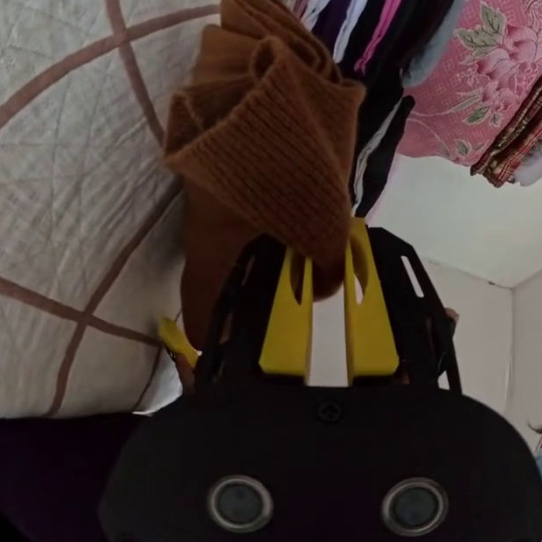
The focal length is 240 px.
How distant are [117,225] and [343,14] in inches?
20.74

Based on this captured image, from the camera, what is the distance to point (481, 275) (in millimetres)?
2269

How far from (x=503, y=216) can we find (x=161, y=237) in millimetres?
2472

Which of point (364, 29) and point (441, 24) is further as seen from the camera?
point (364, 29)

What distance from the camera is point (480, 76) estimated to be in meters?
0.41

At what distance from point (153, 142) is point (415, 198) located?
2188 mm

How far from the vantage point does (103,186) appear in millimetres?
215

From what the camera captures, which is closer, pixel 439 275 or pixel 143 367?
pixel 143 367

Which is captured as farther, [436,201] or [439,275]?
[439,275]

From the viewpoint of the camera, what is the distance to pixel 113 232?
0.877 feet

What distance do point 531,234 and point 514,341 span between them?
1332mm

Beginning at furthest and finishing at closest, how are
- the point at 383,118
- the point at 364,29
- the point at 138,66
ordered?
the point at 383,118 → the point at 364,29 → the point at 138,66

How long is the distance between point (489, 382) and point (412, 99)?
9.110 ft

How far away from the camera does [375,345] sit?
69mm

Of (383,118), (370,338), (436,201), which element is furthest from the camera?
(436,201)

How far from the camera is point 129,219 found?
279 mm

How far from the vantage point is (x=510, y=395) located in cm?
163.7

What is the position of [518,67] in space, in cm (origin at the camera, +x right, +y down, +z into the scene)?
(77.2, -62.1, 30.6)

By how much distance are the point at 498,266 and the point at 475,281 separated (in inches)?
13.97

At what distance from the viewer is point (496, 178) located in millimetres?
736

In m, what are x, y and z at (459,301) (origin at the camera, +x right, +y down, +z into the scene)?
(2.054, 0.436, 2.209)

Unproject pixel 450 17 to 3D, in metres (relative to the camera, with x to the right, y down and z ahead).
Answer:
(0.287, -0.423, 0.181)

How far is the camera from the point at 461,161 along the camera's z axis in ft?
2.48
